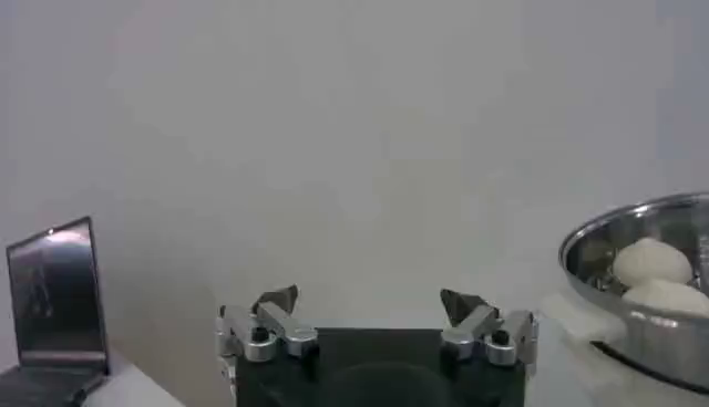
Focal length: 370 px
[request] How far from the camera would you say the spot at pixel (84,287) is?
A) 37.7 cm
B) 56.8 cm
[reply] B
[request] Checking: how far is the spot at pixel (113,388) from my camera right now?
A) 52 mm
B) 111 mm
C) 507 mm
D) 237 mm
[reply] C
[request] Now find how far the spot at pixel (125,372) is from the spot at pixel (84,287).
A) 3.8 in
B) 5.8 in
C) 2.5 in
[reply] B
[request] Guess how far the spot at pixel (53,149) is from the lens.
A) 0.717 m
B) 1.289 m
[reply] A
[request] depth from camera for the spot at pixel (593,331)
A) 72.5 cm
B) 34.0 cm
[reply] B
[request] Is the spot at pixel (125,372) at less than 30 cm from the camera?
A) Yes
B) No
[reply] B
